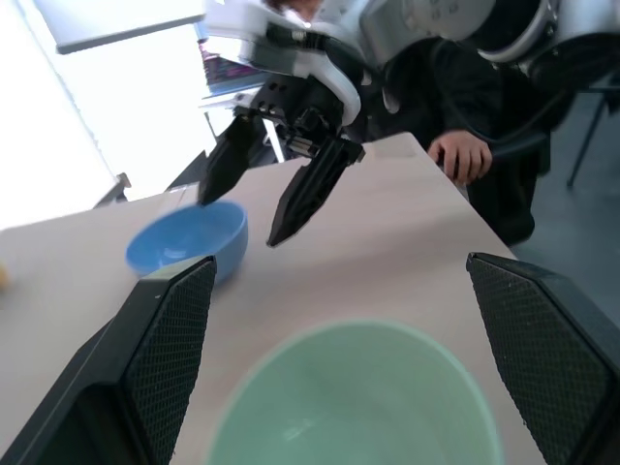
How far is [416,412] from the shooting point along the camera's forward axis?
0.222m

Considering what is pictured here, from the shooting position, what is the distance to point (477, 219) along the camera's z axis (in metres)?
0.381

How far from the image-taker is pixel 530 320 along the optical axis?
7.5cm

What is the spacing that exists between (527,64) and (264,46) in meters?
0.211

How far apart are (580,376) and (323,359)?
184 mm

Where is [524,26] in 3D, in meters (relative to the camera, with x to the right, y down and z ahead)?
(0.154, -0.149, 0.271)

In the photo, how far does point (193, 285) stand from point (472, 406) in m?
0.154

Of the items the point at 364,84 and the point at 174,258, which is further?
the point at 174,258

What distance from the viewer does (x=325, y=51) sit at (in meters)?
0.240

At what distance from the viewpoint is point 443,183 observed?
0.460m

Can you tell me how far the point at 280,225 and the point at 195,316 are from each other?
5.86 inches

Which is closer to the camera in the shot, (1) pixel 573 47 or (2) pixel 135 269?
(1) pixel 573 47

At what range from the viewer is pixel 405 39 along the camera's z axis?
0.273 meters

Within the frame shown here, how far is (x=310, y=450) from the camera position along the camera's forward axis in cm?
22.9

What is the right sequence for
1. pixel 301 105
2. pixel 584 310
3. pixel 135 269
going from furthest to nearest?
pixel 135 269 → pixel 301 105 → pixel 584 310

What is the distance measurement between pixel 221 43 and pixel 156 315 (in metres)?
0.179

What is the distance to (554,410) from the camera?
0.068 metres

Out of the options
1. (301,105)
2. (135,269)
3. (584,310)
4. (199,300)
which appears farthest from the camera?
(135,269)

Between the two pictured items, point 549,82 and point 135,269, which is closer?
point 549,82

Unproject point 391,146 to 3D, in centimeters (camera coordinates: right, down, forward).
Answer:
(14.3, -15.1, 66.5)

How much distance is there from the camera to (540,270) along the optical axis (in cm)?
8.0

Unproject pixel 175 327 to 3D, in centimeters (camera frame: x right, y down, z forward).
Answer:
(-2.6, 1.9, 7.4)
